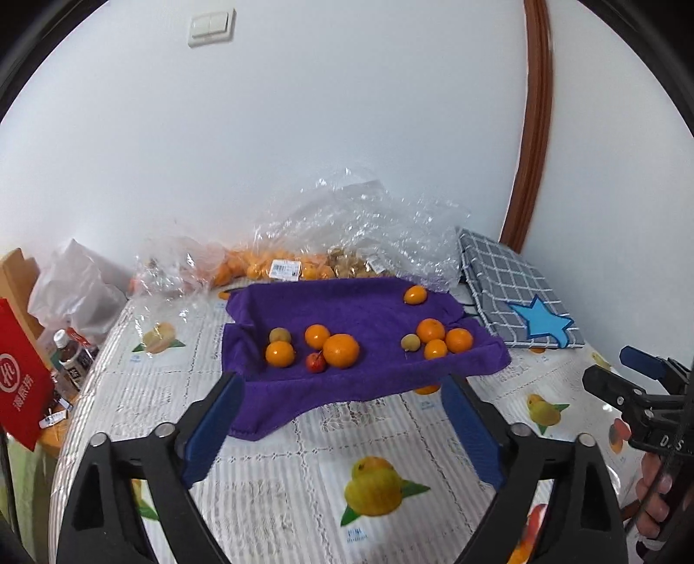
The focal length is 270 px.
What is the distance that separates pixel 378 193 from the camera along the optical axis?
21.11 inches

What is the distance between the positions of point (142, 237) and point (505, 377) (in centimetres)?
74.1

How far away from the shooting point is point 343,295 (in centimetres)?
44.8

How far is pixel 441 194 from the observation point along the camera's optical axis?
59.1 centimetres

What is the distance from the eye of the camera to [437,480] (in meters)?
0.201

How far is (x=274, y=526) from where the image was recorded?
0.156 metres

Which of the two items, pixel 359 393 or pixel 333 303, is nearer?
pixel 359 393

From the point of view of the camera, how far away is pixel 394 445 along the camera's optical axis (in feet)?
0.780

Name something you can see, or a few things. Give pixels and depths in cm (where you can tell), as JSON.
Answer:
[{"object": "purple towel", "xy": [347, 382], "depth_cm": 26.7}, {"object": "tablecloth", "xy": [304, 490], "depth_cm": 18.9}, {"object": "blue star", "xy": [541, 320], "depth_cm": 40.6}, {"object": "yellowish fruit", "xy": [279, 335], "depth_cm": 32.8}, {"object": "small red fruit", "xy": [315, 362], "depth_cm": 30.2}, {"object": "red bag", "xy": [22, 382]}]

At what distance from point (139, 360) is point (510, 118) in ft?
3.129

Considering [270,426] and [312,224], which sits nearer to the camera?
[270,426]

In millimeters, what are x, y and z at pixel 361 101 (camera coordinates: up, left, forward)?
(402, -37, 431)

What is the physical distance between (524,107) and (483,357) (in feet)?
2.333

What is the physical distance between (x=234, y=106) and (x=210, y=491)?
0.585 metres

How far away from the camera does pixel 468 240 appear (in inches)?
21.58

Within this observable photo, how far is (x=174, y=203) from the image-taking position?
452mm

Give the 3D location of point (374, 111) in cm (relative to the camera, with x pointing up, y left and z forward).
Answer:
(38.8, -6.4, 44.8)

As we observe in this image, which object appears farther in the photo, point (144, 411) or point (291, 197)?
point (291, 197)
